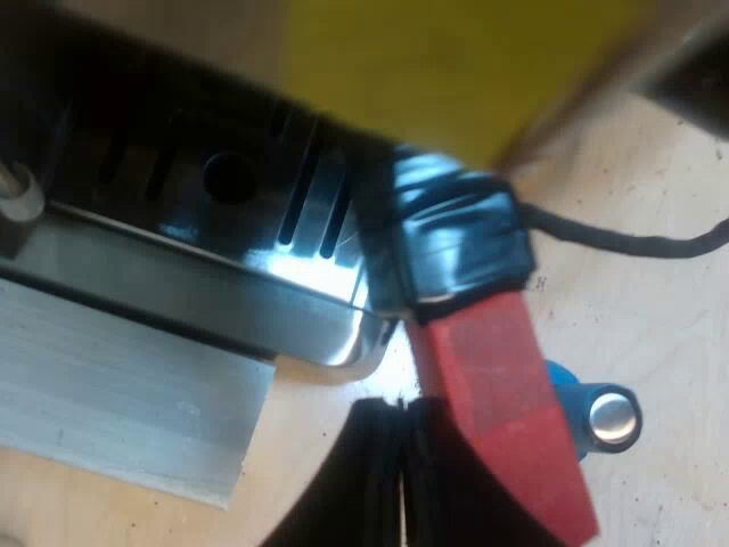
Question: is the camera less than 0.13 m away from the spot at x=26, y=462
Answer yes or no.
Answer: No.

Question: is the camera less than 0.12 m away from the spot at x=254, y=295
Answer yes or no.
Answer: No.

Question: is the camera less than 0.2 m away from the spot at x=621, y=294
Answer yes or no.
Answer: No.

